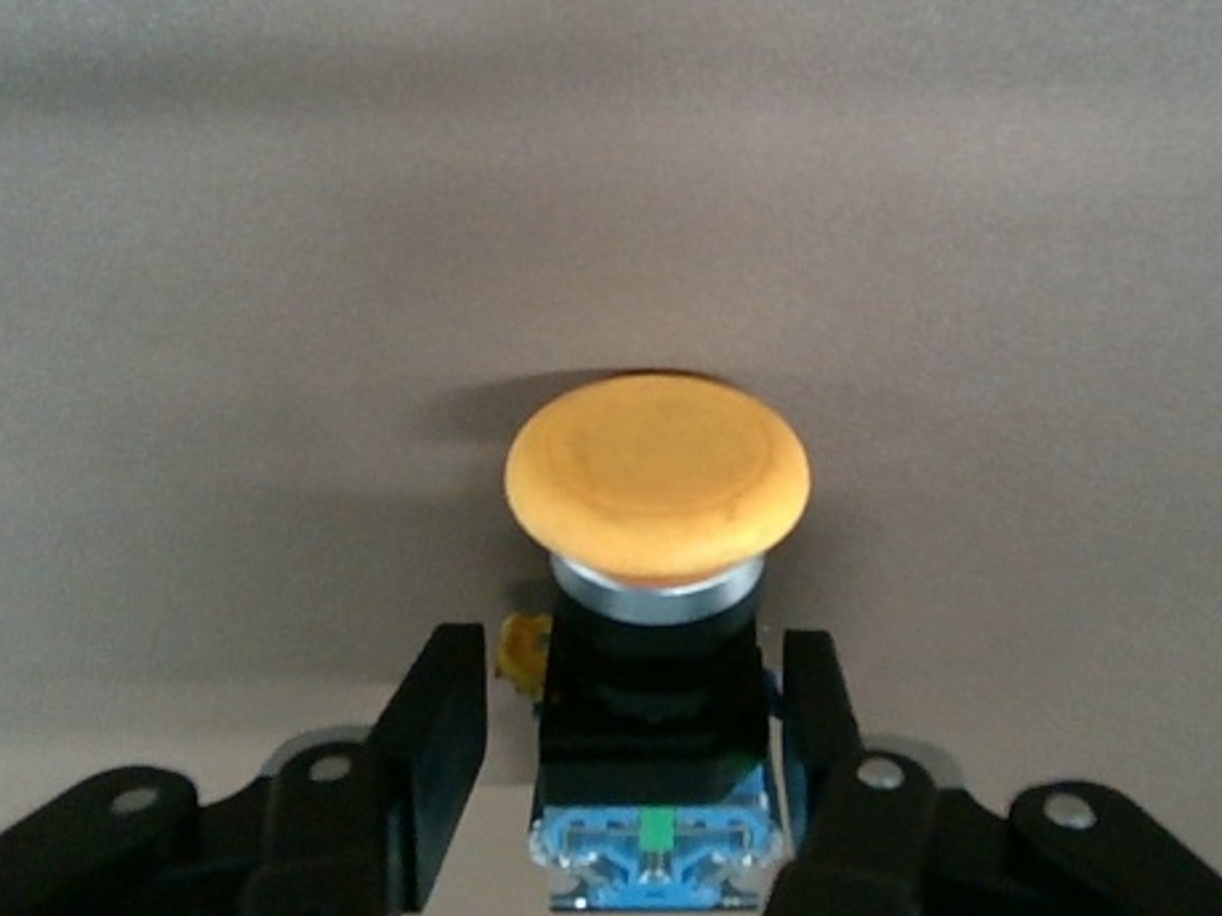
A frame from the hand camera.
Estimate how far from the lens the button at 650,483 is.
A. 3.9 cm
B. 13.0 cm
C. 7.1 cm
B.

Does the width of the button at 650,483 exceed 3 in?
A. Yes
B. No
B.

